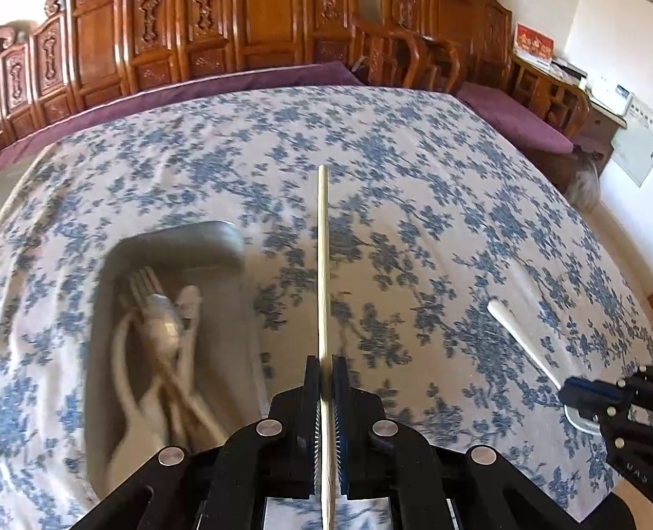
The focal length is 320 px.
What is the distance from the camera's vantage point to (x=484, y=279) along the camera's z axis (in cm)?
29.1

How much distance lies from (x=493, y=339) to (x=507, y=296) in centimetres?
5.8

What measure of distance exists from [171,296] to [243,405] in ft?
0.373

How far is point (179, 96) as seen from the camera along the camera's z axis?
85.3 centimetres

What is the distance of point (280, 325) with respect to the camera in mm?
247

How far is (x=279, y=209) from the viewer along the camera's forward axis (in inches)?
13.14

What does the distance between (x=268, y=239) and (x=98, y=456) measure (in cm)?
24.0

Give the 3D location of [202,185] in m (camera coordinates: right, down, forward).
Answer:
(-0.149, -0.098, 0.352)

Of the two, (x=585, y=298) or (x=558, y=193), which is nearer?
(x=585, y=298)

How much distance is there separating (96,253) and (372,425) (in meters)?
0.340

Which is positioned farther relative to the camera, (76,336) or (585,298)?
(585,298)

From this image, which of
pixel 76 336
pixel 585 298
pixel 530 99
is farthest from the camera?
pixel 530 99

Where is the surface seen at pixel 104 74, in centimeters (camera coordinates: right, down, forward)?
(-87.7, -78.4, 85.4)

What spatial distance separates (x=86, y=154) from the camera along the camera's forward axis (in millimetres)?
422

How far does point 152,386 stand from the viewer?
0.188 m

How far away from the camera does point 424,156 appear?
0.436 metres

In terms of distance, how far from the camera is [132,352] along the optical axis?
7.64 inches

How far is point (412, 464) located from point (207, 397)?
0.182 metres

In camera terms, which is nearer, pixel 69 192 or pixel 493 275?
pixel 493 275

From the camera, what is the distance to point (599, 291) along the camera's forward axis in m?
0.296

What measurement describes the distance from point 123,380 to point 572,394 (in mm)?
320

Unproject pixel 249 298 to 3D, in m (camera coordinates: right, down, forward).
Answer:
(-0.064, 0.028, 0.259)

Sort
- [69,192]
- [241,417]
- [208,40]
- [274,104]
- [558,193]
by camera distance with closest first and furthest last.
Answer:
[241,417], [69,192], [558,193], [274,104], [208,40]
